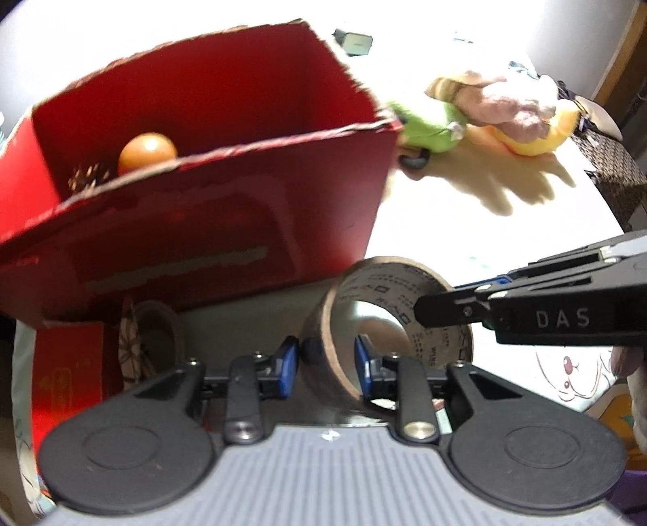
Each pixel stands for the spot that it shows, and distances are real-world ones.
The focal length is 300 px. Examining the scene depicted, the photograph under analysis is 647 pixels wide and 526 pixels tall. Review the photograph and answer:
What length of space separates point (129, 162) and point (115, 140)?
6.1 cm

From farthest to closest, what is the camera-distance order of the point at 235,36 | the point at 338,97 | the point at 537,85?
the point at 537,85, the point at 235,36, the point at 338,97

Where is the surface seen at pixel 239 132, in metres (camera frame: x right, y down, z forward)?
(-0.095, -0.138, 0.272)

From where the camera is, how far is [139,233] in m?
0.116

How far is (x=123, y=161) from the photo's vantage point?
0.202 meters

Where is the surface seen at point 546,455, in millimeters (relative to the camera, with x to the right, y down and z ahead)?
(45, 40, 43)

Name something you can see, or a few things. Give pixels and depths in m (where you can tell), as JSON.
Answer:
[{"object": "orange ball", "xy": [148, 152], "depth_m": 0.208}, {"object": "small red box", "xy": [69, 376]}, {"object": "red cardboard box", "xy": [194, 211], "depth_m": 0.118}, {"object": "pine cone", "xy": [87, 178], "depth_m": 0.208}]

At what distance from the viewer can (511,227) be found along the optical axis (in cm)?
25.3

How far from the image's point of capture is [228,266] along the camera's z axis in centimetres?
16.4

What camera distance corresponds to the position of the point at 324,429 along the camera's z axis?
6.2 centimetres

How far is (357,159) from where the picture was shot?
122 millimetres

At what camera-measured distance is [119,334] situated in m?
0.145

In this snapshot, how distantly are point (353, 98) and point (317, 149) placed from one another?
0.056 metres

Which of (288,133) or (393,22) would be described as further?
(393,22)

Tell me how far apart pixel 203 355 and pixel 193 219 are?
0.104 m

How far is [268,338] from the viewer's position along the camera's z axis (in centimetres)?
19.4

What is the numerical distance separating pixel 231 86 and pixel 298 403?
0.266 meters
